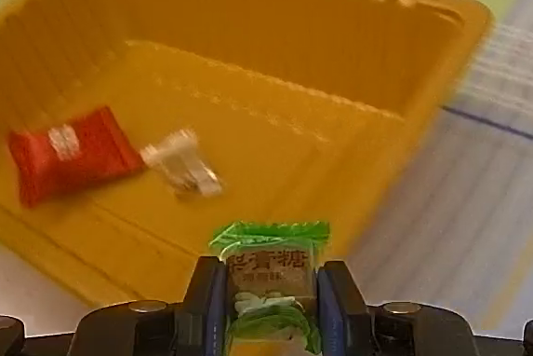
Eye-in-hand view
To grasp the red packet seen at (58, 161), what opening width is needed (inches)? approximately 1.4 in
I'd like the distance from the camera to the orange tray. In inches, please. approximately 15.4 in
